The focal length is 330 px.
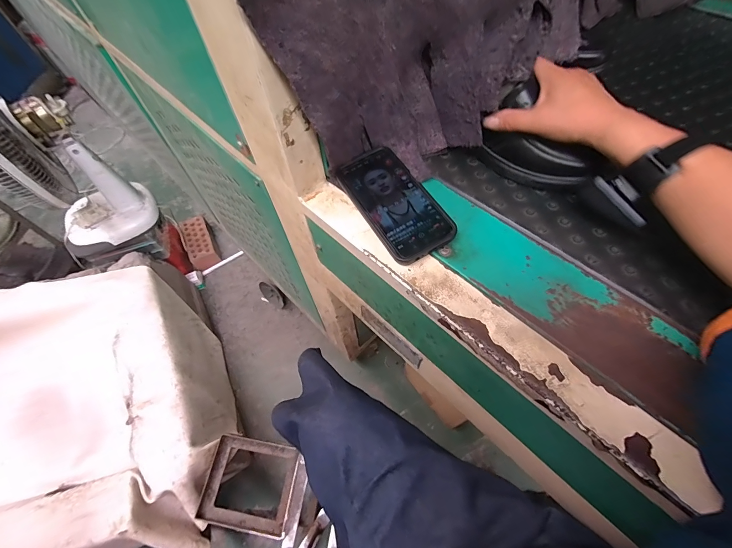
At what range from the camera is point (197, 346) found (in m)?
1.052

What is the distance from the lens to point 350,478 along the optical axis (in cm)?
42.3

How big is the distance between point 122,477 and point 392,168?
91.6cm

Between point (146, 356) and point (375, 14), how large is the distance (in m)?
0.972

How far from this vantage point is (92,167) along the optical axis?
0.963m

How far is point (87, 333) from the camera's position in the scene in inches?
42.90

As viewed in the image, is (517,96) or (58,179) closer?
(517,96)

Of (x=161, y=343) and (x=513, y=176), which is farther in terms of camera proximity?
(x=161, y=343)

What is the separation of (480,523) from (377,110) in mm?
512

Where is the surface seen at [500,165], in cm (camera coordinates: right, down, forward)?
(18.3, -14.9, 45.4)

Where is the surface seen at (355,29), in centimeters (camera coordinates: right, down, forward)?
(-1.0, -22.7, 30.3)

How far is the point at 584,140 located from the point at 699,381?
0.260m

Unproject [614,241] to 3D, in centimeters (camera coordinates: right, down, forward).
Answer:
(29.5, -3.9, 39.7)

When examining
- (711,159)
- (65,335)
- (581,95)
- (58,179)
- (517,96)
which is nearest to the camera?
(711,159)

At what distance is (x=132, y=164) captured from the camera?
67.41 inches

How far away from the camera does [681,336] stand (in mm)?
316

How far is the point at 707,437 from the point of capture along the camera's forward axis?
0.736 ft

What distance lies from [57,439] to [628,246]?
4.370ft

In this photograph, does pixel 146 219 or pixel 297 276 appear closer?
pixel 297 276

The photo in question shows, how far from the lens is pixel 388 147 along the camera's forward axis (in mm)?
435

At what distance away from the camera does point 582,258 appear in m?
0.390

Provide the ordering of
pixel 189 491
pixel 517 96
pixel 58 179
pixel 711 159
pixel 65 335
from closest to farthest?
pixel 711 159 → pixel 517 96 → pixel 189 491 → pixel 58 179 → pixel 65 335

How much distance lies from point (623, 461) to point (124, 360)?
1.075 m
